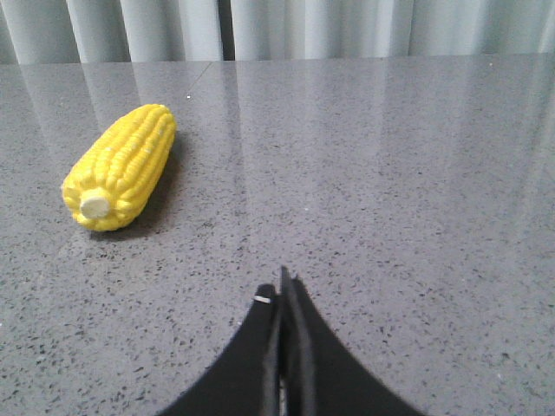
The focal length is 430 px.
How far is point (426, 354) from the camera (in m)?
0.187
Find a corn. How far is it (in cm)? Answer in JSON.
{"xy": [122, 165], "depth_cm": 26.0}
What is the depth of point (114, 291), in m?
0.228
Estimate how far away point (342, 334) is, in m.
0.198
